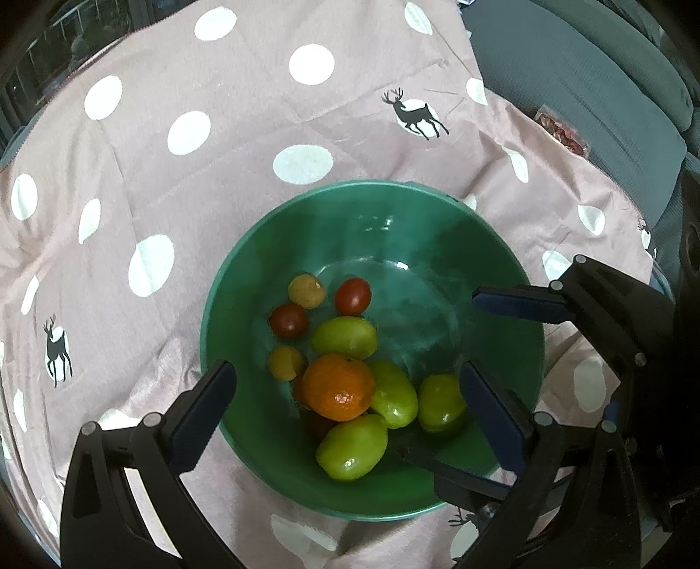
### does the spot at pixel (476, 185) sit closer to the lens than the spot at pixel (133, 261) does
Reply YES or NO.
NO

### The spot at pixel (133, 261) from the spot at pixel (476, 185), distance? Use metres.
0.404

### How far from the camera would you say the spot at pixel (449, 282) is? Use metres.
0.215

